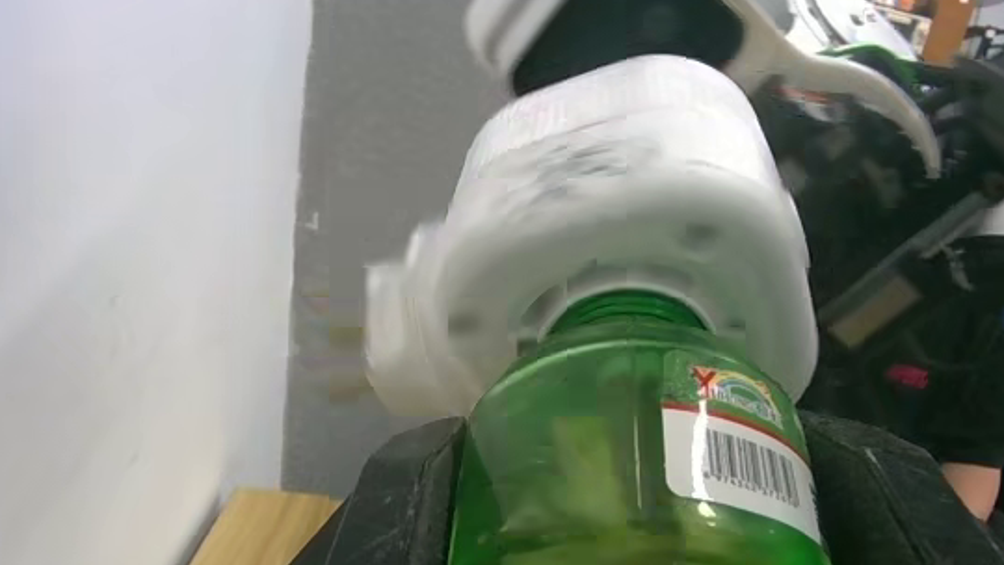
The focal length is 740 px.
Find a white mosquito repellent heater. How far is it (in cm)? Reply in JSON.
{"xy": [621, 183], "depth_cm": 9.1}
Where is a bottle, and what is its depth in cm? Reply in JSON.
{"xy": [633, 517], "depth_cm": 6.7}
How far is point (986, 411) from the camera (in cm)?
90.0
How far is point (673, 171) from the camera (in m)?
0.090
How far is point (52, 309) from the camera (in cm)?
28.3
